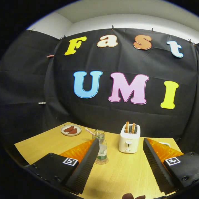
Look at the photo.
How far is the plate at (70, 130) from me, looking through this camera in centimetres? Reply in plain English.

The depth at the plate at (70, 130) is 77.4 cm.

Now determine: the spot at (54, 90) or the white toaster at (129, 141), which is farther from the camera? Reply in plain English.

Of the spot at (54, 90) and the white toaster at (129, 141), the one sitting further away is the spot at (54, 90).

Distance of the spot at (143, 39) from the lens in centimetres? Reply in plain English.

The camera sees the spot at (143, 39) at a depth of 65.7 cm.

Which is nearer to the camera, would you say: the spot at (100, 90) or the spot at (139, 88)? Reply in plain English.

Comparing the spot at (100, 90) with the spot at (139, 88), the nearer to the camera is the spot at (139, 88).

How far does the spot at (86, 133) lie from the point of view of this shot in centimetres? Reply in plain English.

The spot at (86, 133) appears at a camera distance of 75.6 cm.

What is the distance between the white toaster at (129, 141) and the plate at (70, 130), measured point to point in centimetres? Reply in plain English.

As the crow flies, the white toaster at (129, 141) to the plate at (70, 130) is 55.5 cm.

Report the depth value at the spot at (182, 81). (Unit: centimetres) Reply in plain English.

The depth of the spot at (182, 81) is 55.4 cm.

Estimate depth: the spot at (74, 69). (Unit: centimetres) Reply in plain English.

Relative to the camera, the spot at (74, 69) sits at a depth of 96.2 cm.

